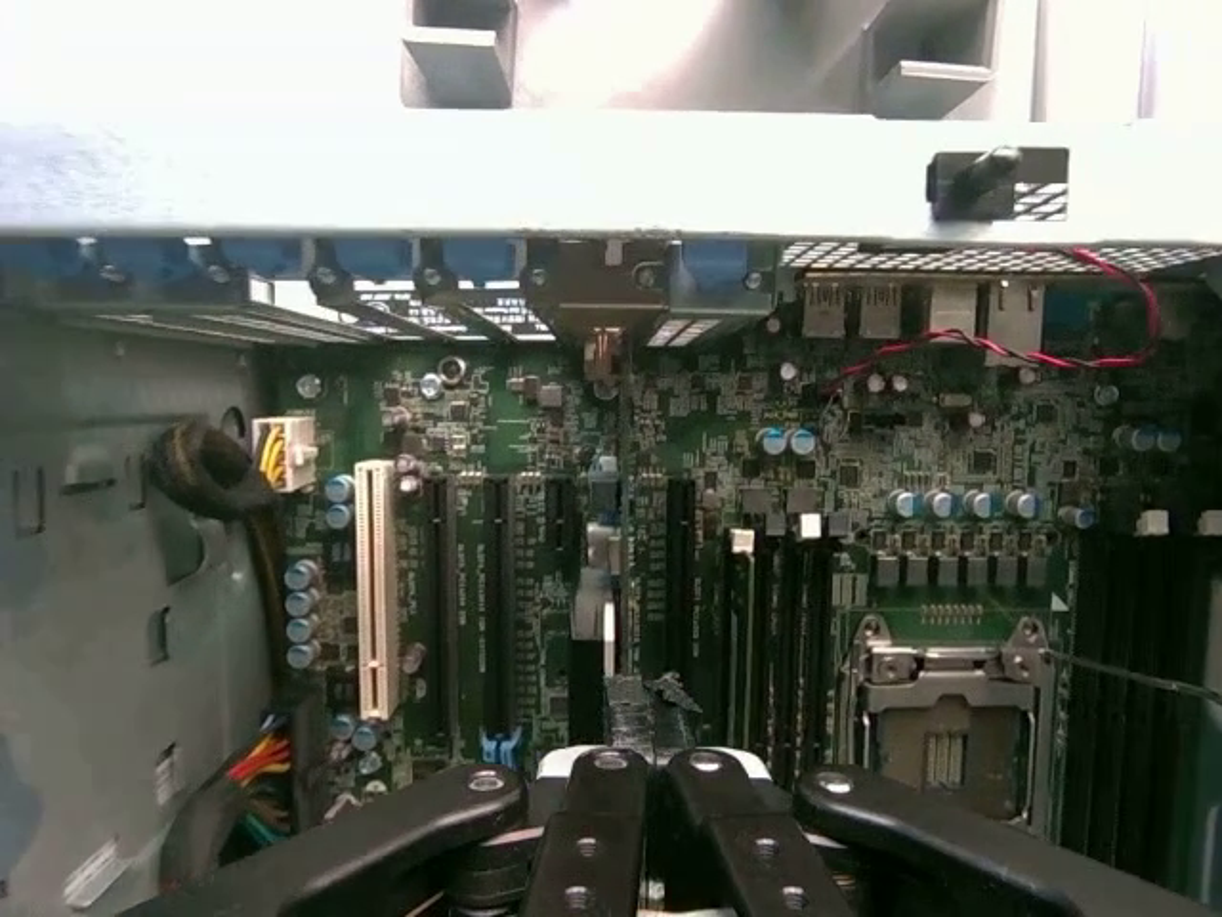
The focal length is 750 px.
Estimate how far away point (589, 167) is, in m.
0.10
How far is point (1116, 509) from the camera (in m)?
0.26
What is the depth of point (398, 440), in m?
0.26
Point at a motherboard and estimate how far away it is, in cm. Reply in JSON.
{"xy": [804, 526], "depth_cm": 24.0}
